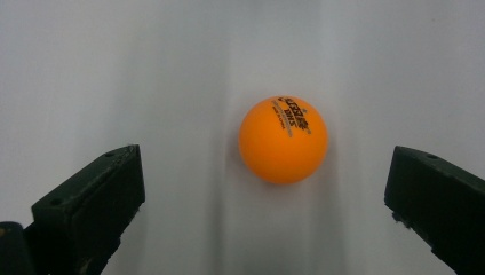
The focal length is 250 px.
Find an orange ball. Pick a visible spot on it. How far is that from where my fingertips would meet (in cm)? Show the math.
Where the fingertips would meet: pixel (263, 154), depth ≈ 11.4 cm
Orange ball: pixel (284, 135), depth ≈ 9.6 cm
Forward = object depth − fingertip depth = 9.6 − 11.4 = -1.8 cm
Right of the fingertips ≈ 0.7 cm
Down from the fingertips ≈ -0.8 cm
Straight-line distance = √(forward² + right² + down²) = √((-1.8)² + 0.7² + (-0.8)²) = 2.1 cm
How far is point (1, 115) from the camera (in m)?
0.160
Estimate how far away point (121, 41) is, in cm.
16.0
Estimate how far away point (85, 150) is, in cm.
14.9
